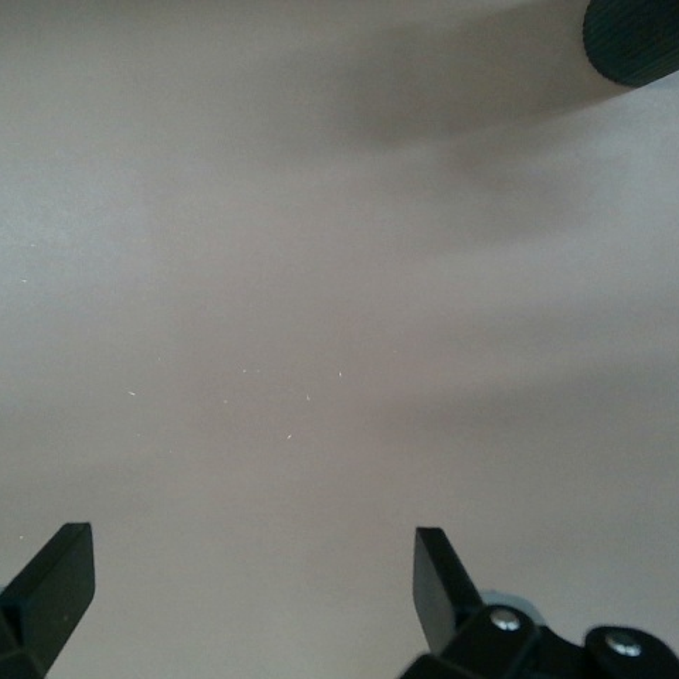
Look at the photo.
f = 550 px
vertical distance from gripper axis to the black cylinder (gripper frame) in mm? up: 247
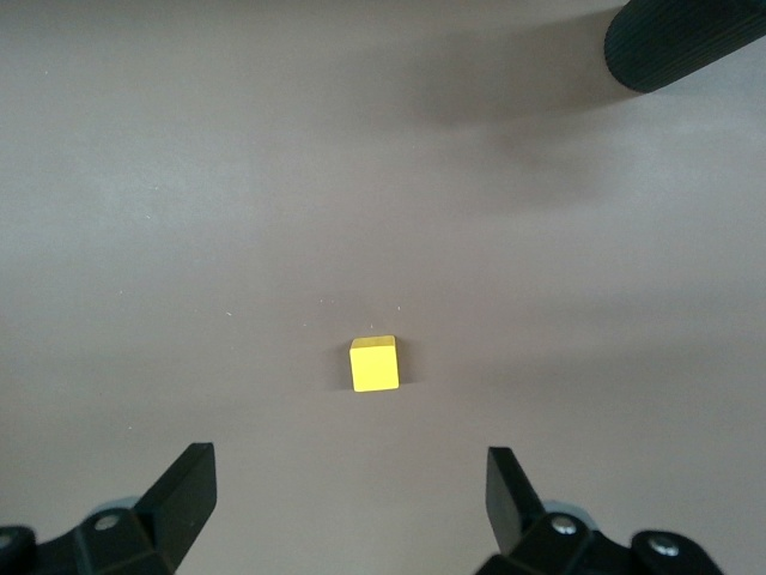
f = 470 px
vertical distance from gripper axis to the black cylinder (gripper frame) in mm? up: 241
